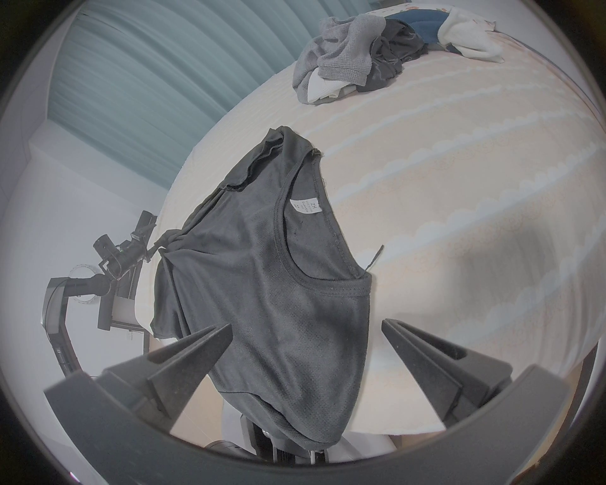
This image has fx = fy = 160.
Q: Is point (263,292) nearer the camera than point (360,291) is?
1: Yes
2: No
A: 2
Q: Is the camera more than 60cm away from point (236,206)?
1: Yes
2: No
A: 2
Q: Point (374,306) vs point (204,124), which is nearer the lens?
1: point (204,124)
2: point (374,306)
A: 2
